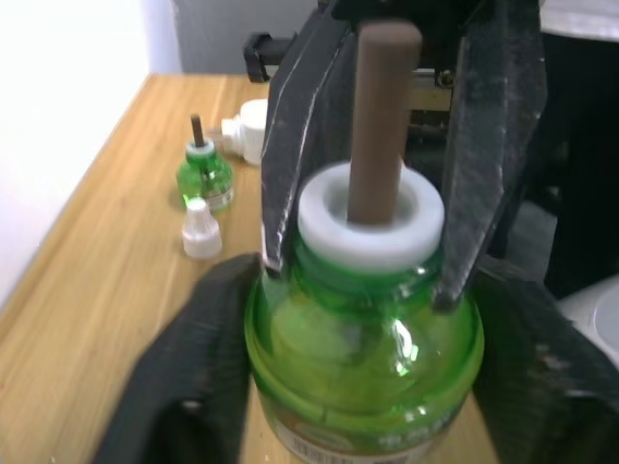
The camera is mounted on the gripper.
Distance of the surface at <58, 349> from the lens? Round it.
The surface at <58, 349> sits about 28 centimetres away.
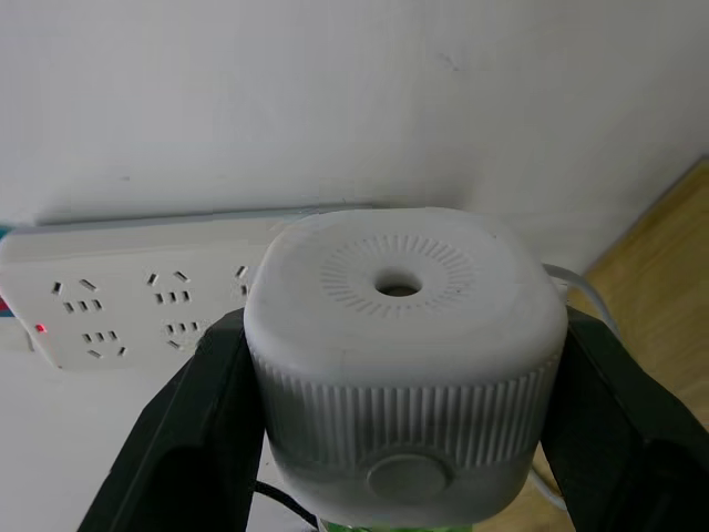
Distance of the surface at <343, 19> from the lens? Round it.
The surface at <343, 19> sits about 15 centimetres away.
